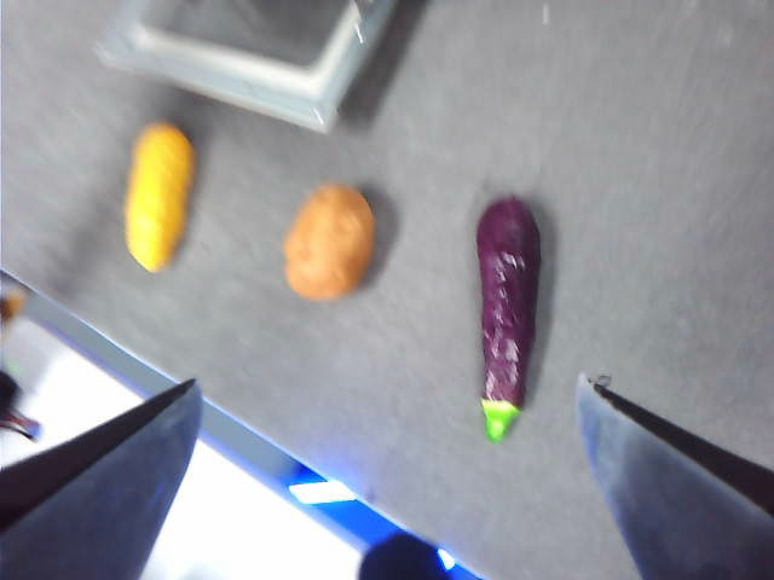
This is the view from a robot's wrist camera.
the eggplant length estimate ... 15.2 cm
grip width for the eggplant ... 3.5 cm
